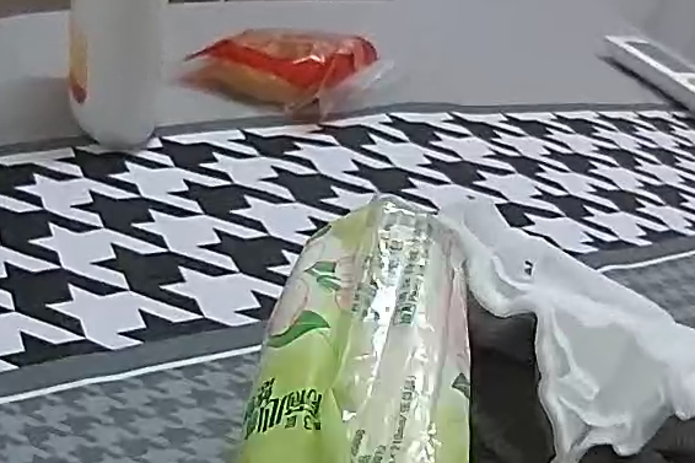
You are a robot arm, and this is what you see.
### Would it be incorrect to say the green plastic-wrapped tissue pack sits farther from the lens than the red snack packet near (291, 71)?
yes

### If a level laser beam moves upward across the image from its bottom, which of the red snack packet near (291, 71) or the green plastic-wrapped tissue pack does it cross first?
the green plastic-wrapped tissue pack

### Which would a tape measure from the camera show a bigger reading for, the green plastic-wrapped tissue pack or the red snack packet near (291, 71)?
the red snack packet

